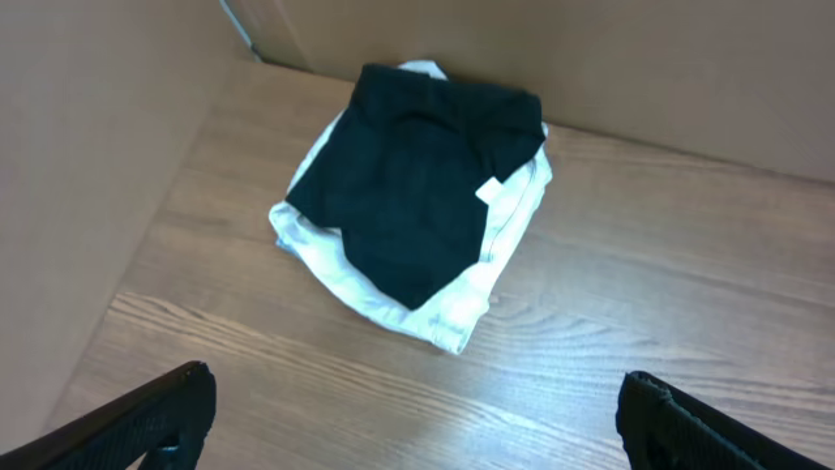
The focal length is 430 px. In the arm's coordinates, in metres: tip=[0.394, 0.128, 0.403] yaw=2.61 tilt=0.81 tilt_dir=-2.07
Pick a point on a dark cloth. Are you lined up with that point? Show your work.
Dark cloth: at (431, 135)
Going straight down, the gripper lands at: (428, 390)
Offset right in the image ≈ 0.004 m
Offset up in the image ≈ 0.270 m
Image right, in the arm's axes = (cos(yaw), sin(yaw)) = (cos(2.61), sin(2.61)) = (-0.862, 0.507)
Image up, in the arm's axes = (-sin(yaw), cos(yaw)) = (-0.507, -0.862)
Move = offset right × image right + offset up × image up = 0.004 × (-0.862, 0.507) + 0.270 × (-0.507, -0.862) = (-0.140, -0.231) m
Target = tip + move = (0.394, 0.128) + (-0.140, -0.231) = (0.254, -0.103) m
Length of the move = √((-0.140)² + (-0.231)²) = 0.270 m
Lined up (within 0.02 m)? 0.270 ≥ 0.02, so no
